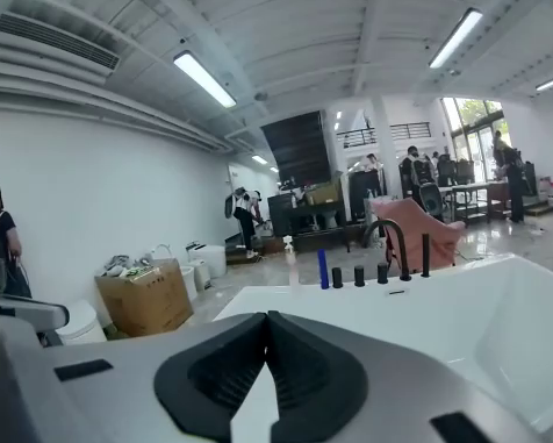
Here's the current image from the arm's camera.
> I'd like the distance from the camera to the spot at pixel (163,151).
about 264.3 cm
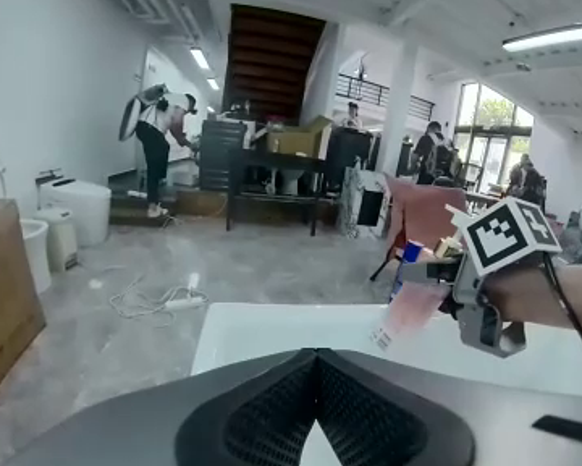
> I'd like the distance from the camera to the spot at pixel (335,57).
about 272.3 cm
